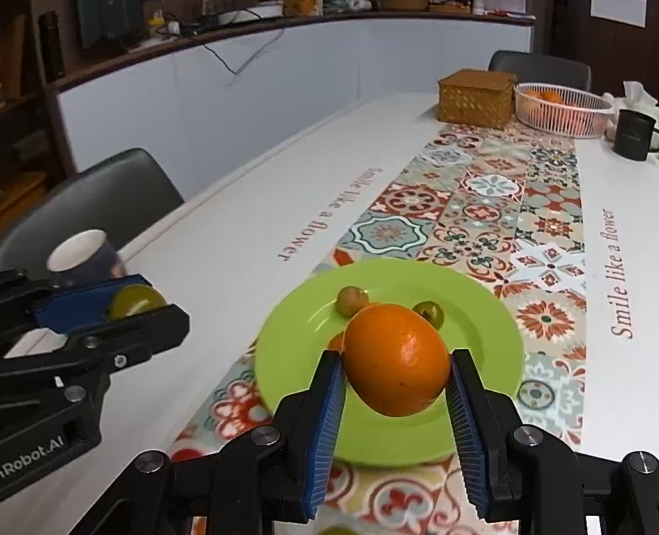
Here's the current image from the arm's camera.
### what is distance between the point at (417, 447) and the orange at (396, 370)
roughly 17.2cm

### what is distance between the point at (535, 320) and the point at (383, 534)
roughly 23.6cm

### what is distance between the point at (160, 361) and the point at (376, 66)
roughly 194.0cm

